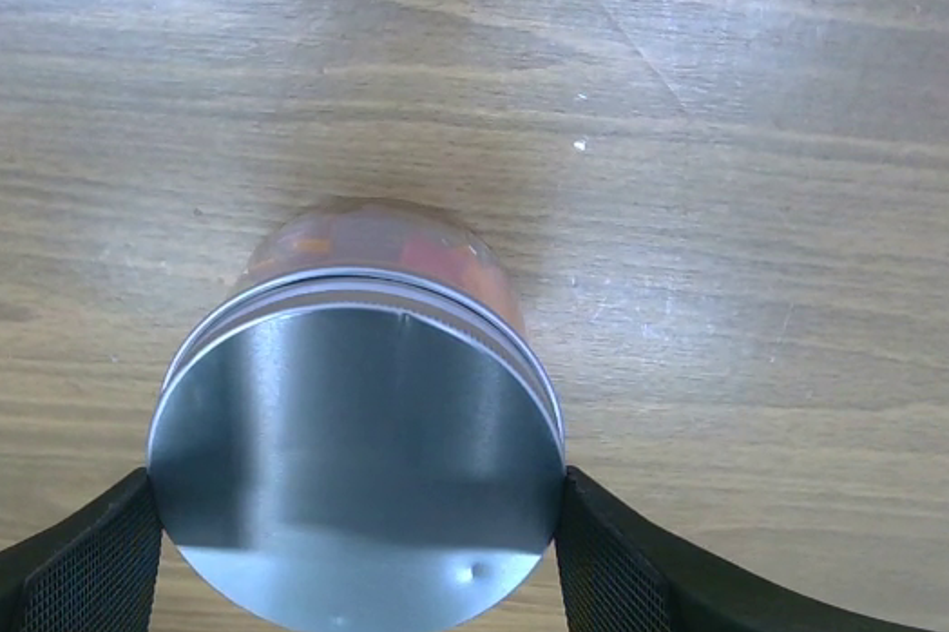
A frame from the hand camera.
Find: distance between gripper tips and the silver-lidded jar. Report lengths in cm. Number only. 2.4
